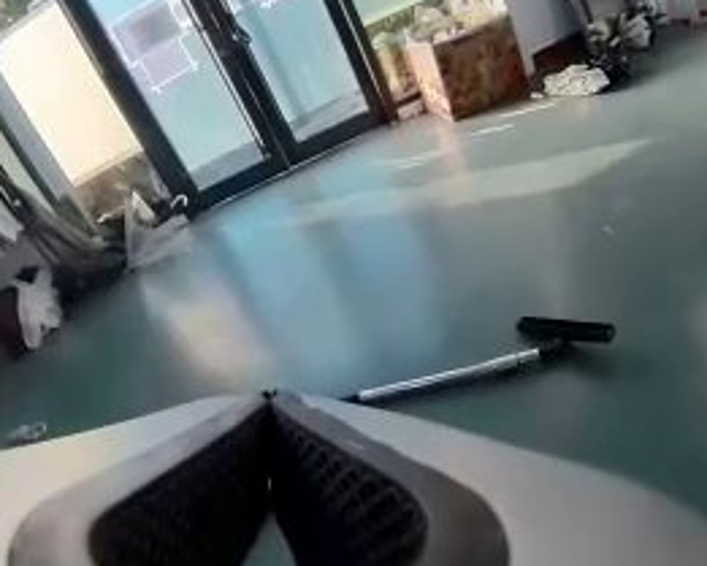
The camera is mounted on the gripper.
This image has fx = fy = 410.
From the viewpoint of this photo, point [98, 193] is 2.62 m away.
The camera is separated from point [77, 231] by 2.33 m.
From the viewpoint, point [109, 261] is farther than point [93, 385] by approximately 0.81 m.
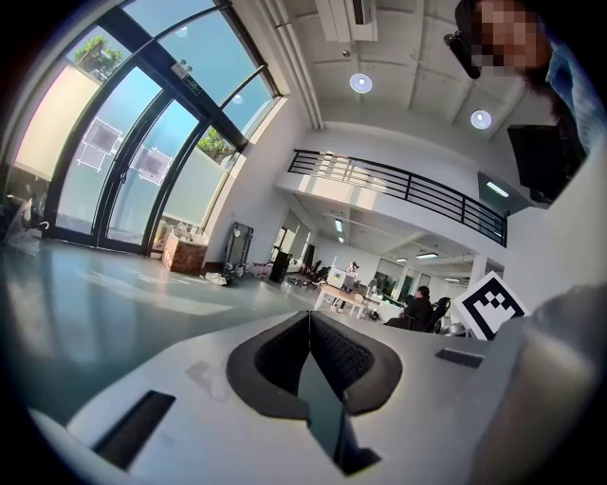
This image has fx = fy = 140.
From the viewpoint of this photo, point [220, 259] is 2.71 m away.
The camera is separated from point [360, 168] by 3.03 m.
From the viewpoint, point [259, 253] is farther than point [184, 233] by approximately 1.79 m.
